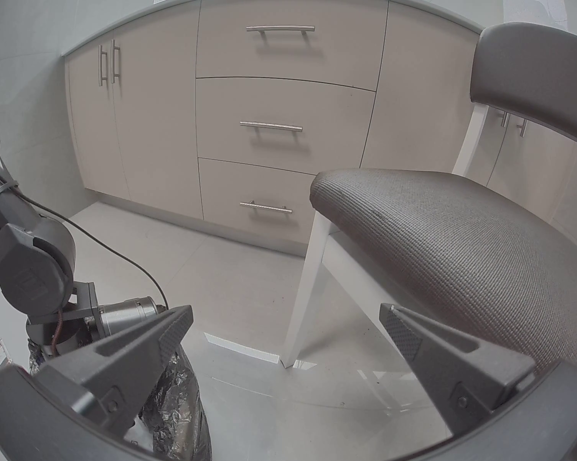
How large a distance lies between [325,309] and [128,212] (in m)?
0.974

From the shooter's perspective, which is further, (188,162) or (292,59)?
(188,162)

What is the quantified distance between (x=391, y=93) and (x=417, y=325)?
471 mm

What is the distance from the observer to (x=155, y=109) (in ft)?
1.487

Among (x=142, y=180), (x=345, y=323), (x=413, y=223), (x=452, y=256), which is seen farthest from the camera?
(x=142, y=180)

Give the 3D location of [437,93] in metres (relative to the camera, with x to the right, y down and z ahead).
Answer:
(0.341, -0.297, 0.319)

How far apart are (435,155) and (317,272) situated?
43.6 cm

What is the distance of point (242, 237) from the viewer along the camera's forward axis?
746 mm

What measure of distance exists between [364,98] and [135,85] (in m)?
0.668

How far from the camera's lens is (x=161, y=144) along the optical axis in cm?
51.8

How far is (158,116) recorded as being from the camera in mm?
467

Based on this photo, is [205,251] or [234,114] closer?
[234,114]

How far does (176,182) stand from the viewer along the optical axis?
23.17 inches

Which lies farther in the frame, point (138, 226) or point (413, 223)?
point (138, 226)

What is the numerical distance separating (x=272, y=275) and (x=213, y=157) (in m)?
0.409

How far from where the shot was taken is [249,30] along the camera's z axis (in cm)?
29.2

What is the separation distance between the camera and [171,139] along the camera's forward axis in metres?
0.504

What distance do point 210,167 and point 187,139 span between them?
0.110 m

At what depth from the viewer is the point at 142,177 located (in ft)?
1.993

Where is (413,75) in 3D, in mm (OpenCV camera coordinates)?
(278, -328, 311)

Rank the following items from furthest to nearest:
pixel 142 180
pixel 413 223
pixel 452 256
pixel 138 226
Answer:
pixel 138 226 > pixel 142 180 > pixel 413 223 > pixel 452 256

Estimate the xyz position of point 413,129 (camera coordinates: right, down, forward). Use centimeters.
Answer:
(29.4, -22.7, 37.9)

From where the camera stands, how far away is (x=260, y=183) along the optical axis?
53.7cm
